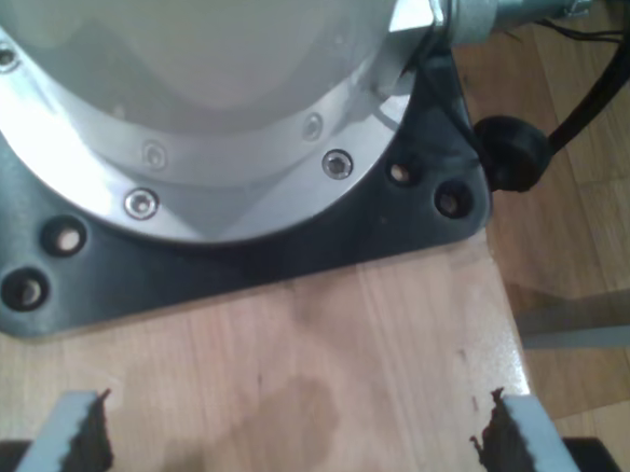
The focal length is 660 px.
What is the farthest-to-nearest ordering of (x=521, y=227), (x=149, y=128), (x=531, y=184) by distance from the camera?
(x=521, y=227) > (x=531, y=184) > (x=149, y=128)

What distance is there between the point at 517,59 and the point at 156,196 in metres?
1.09

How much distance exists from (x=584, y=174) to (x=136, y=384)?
1061 mm

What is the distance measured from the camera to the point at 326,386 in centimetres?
18.6

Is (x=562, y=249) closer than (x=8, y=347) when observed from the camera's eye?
No

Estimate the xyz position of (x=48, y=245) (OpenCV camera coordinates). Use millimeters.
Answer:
(-72, 2, 179)

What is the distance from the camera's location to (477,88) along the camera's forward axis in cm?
112.5

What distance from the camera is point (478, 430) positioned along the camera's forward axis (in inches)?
7.45

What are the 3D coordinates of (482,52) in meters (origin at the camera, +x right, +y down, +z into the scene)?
(0.288, -0.315, 1.137)

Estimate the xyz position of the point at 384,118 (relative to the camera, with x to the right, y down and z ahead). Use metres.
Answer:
(0.020, -0.034, 0.187)

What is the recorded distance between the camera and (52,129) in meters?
0.17

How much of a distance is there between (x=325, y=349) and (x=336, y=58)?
89 mm

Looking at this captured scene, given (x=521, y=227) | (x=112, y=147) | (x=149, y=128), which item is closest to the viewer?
(x=149, y=128)

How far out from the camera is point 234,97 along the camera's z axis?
0.12m

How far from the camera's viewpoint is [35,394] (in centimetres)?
17.5

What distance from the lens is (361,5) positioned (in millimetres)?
116

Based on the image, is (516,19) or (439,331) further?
(439,331)

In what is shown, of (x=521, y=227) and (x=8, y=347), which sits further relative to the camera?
(x=521, y=227)

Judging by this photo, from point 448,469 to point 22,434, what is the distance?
0.12m

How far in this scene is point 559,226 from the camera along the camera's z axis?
1.08 m

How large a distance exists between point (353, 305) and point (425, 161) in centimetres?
4.8

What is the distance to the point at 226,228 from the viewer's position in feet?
0.57

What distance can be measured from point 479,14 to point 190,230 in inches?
3.60
